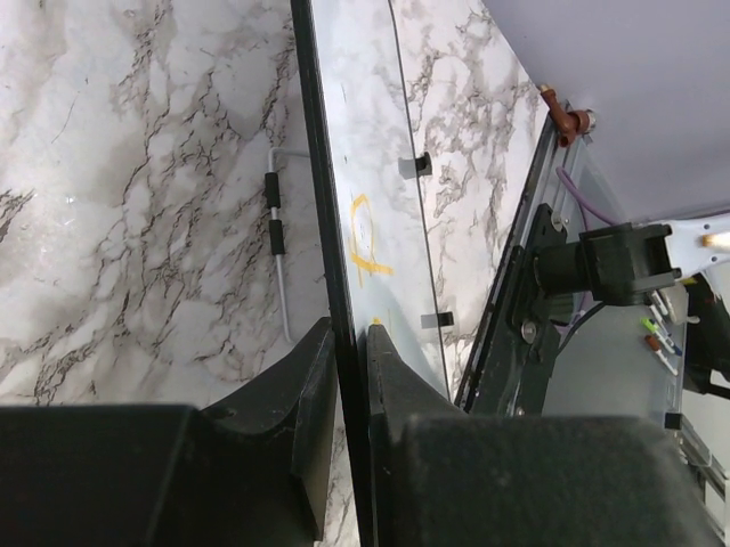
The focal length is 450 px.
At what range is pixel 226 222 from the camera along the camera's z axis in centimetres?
31.9

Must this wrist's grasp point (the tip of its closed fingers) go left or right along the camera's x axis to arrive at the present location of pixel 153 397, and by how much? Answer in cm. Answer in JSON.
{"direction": "left", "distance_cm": 12.6}

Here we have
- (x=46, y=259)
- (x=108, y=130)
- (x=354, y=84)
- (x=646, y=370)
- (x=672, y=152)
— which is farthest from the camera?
(x=646, y=370)

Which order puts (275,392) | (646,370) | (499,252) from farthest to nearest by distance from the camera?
(646,370) → (499,252) → (275,392)

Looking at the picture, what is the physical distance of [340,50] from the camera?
16.0 centimetres

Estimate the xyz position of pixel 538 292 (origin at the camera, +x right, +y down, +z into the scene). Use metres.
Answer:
(0.215, 0.017, 0.560)

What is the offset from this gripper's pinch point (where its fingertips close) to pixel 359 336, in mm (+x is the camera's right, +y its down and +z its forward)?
(4, -1, -14)

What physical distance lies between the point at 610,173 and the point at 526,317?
39.7 cm

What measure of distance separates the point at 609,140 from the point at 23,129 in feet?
2.52

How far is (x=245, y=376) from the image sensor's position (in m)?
0.31

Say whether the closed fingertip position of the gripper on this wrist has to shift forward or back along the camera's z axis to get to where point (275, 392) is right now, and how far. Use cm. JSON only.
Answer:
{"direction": "back", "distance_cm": 6.2}

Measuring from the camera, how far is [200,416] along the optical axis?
4.0 centimetres

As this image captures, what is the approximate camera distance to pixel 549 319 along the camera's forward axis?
1.879ft

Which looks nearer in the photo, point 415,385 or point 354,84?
point 415,385

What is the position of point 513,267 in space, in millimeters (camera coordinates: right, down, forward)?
(178, -14, 545)

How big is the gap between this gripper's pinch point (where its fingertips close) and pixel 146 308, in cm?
18.4

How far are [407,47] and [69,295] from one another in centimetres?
40.6

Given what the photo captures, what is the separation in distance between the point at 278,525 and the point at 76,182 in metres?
0.27

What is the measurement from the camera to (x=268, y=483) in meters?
0.06

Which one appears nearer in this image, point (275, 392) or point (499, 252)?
point (275, 392)

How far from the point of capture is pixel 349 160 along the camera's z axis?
155 mm

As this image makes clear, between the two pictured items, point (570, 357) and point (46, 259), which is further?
point (570, 357)

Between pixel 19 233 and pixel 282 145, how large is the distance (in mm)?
188

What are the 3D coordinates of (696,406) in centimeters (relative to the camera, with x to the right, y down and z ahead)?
(80.8, 31.3, 108.6)

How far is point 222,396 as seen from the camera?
0.30m

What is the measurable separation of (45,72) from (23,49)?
14mm

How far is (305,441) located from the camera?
7.9cm
